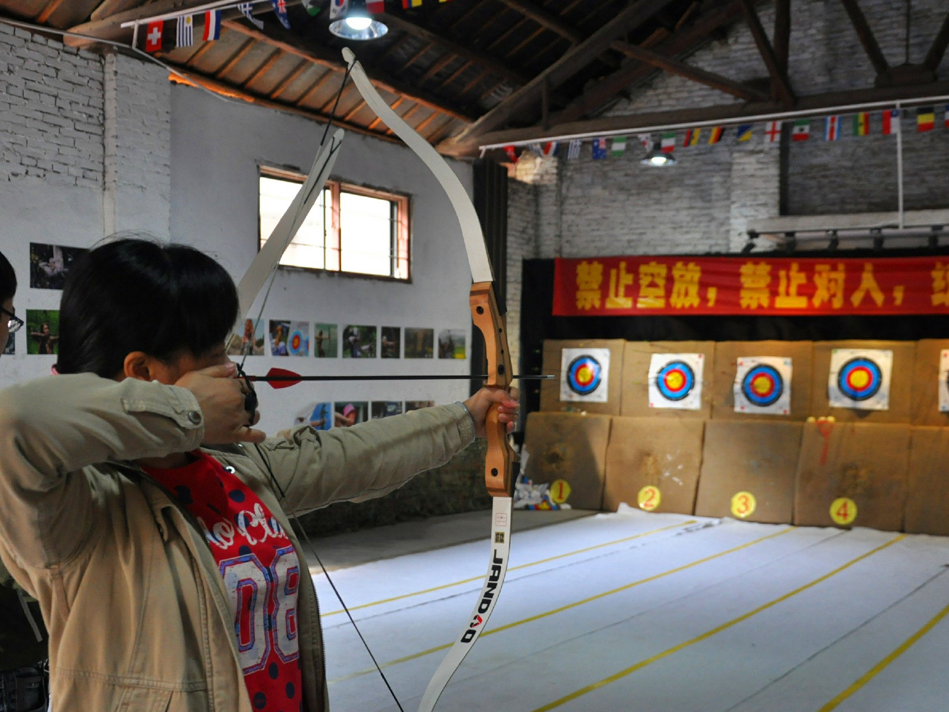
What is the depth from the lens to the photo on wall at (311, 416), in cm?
609.8
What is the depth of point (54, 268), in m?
4.570
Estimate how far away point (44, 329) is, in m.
4.520
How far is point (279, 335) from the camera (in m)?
5.859
